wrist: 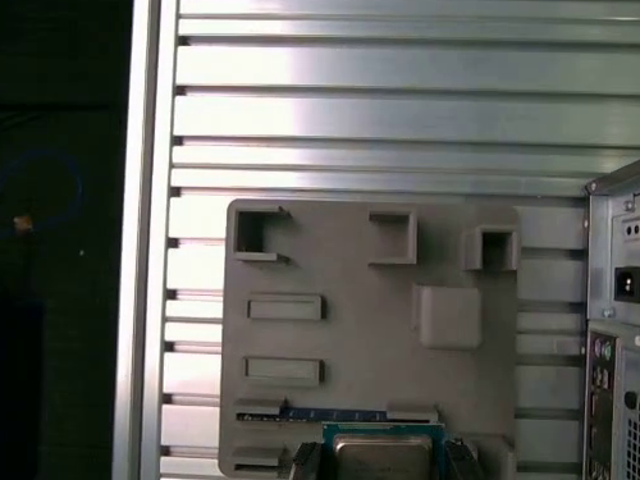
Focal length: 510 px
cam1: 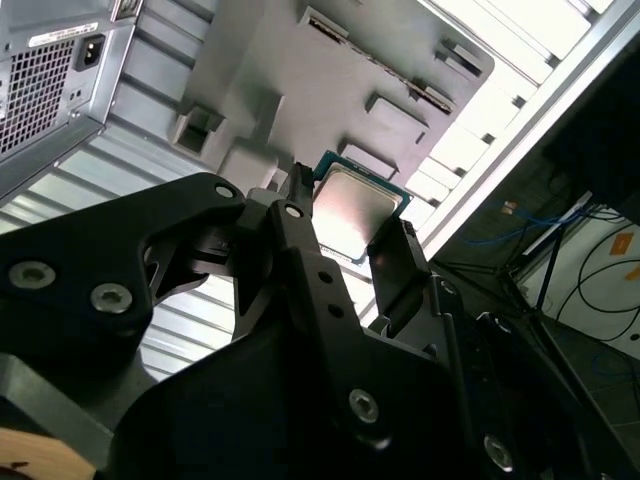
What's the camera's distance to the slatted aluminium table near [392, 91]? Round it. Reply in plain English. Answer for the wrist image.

Maybe 15 in.

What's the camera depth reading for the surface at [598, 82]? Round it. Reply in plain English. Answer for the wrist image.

About 15 in from the camera.

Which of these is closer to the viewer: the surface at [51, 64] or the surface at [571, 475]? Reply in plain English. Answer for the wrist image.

The surface at [571, 475] is nearer.

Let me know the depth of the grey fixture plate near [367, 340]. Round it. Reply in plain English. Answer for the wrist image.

The depth is 15 in.

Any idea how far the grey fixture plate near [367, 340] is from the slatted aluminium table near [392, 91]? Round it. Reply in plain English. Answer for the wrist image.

Roughly 8 in in a straight line.

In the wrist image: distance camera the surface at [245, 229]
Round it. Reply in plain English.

It's roughly 14 in from the lens.

